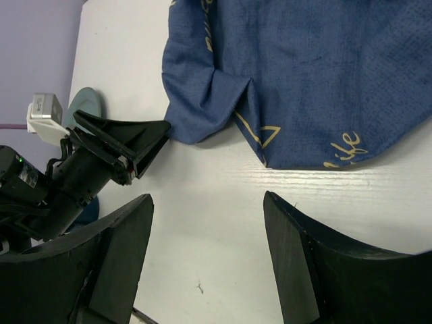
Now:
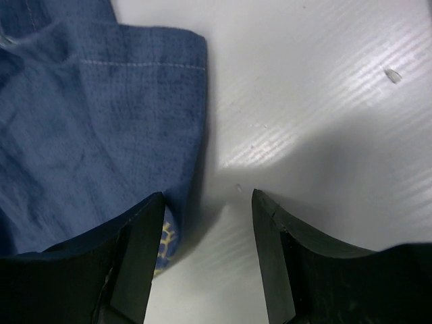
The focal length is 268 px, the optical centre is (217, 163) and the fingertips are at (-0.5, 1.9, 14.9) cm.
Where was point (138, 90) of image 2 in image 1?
out of view
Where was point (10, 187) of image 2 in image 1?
[243, 43]
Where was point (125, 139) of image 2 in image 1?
[387, 66]
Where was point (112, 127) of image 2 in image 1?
[387, 52]
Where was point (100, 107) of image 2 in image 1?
[398, 34]
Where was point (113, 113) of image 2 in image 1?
[402, 43]
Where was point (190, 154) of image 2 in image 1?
out of view
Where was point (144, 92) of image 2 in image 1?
out of view
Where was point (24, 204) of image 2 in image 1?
[242, 61]
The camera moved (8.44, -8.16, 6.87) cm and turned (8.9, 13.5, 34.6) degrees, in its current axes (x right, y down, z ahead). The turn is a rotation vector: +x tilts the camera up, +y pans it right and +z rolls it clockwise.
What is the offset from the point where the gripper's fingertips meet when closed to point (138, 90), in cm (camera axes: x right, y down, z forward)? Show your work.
In image 1: out of view, so can't triangulate
Estimated depth ≈ 15.6 cm
Right of the camera = (x - centre x) * depth / focal length = (138 - 217) * 15.6 / 268 = -4.6 cm
Down from the camera = (y - centre y) * depth / focal length = (90 - 163) * 15.6 / 268 = -4.2 cm
From the fingertips = (right, down, depth) - fingertips = (-4.6, -4.2, 15.6) - (-0.5, 1.9, 14.9) = (-4.1, -6.1, 0.7) cm
Between the fingers? no
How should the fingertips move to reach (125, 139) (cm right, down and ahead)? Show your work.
In image 1: (387, 66)
Lens distortion: small
Corrected for the turn = (387, 66) rotated by (-8.9, -13.5, -34.6) degrees = (246, 64)
Disparity in x = 246 - 125 = 121 px
Pixels from centre = 246 - 217 = 29 px
Depth = (focal length * move right - pixels from centre * move ahead) / disparity = (268 * 8.44 - 29 * 6.87) / 121 = (2261.92 - 199.23) / 121 = 2062.69 / 121 = 17.0 cm
Right of the camera = (x - centre x) * depth / focal length = (125 - 217) * 17.0 / 268 = -5.8 cm
Down from the camera = (y - centre y) * depth / focal length = (139 - 163) * 17.0 / 268 = -1.5 cm
From the fingertips = (right, down, depth) - fingertips = (-5.8, -1.5, 17.0) - (-0.5, 1.9, 14.9) = (-5.3, -3.4, 2.1) cm
Between the fingers? no
